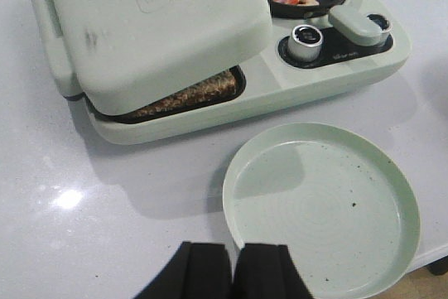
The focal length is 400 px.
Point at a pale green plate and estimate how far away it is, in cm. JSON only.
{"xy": [309, 186], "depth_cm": 39.7}
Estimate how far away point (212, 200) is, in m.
0.38
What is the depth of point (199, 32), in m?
0.32
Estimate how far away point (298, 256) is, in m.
0.36
